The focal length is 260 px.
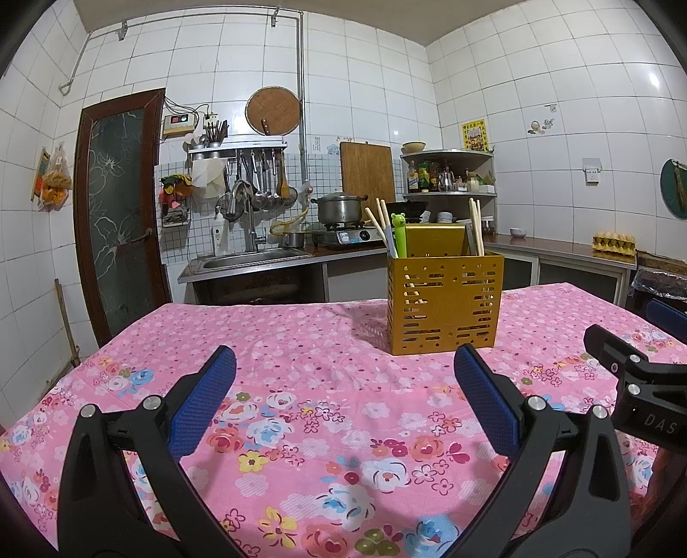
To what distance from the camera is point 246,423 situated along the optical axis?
213mm

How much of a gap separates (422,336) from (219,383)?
0.940ft

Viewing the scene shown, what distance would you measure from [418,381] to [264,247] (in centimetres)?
135.1

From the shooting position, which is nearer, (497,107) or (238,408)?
(238,408)

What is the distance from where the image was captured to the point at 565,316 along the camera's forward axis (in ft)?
1.213

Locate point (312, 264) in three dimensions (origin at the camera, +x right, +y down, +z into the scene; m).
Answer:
(-0.140, -0.043, 1.194)

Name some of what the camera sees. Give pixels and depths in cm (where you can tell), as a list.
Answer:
- sink (253,257)
- golden-brown slotted utensil holder (444,302): 31.6 cm
- dark door (117,210)
- steel pot (338,208): 137.9 cm
- green frog-topped utensil (399,234): 36.5 cm
- pink floral tablecloth (326,365): 31.7 cm

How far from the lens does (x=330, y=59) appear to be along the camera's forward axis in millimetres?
1532

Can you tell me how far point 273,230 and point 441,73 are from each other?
216.4 centimetres

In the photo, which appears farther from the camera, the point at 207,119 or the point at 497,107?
the point at 497,107

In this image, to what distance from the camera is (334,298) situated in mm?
1241

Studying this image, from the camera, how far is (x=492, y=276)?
0.306m

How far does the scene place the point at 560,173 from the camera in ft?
4.063

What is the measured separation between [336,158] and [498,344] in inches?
65.49

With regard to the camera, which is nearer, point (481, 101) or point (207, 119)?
point (207, 119)

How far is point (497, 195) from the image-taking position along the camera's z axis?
5.766 feet

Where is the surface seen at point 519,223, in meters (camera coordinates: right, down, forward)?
(1.312, -0.373, 1.634)

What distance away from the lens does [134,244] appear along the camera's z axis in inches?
47.94
